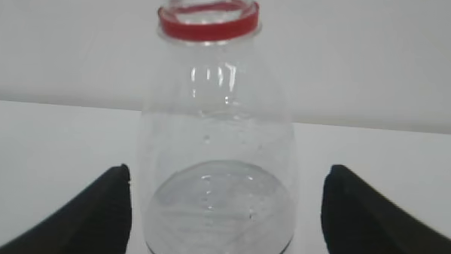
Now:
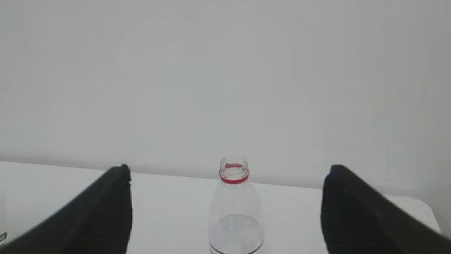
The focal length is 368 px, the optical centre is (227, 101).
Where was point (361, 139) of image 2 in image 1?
[441, 38]
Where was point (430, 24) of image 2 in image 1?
out of view
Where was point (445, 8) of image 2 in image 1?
out of view
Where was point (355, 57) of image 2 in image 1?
out of view
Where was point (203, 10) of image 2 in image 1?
out of view
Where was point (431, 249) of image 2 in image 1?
on the gripper
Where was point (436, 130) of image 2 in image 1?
out of view
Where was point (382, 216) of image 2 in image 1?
on the gripper
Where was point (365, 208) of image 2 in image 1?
on the gripper
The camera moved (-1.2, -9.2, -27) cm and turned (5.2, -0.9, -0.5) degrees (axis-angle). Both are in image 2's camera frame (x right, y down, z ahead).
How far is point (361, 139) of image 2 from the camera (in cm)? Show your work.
Match in image 1: (441, 38)
Lens distortion: small
With the camera's turn undone = (441, 38) rotated by (-5.2, 0.9, 0.5) degrees = (447, 73)
Shift in x = 447 − 361 = 86 px
Pixels from centre = 447 − 227 = 220 px
Depth = (focal length × move right − pixels from centre × move ahead) ÷ shift = (368 × (-1.2) − 220 × (-27)) ÷ 86 = (-441.6 − (-5940)) ÷ 86 = 5498.4 ÷ 86 = 63.9 cm
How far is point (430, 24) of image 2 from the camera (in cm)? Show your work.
Match in image 1: out of view, so can't triangulate
Depth ≈ 54.2 cm
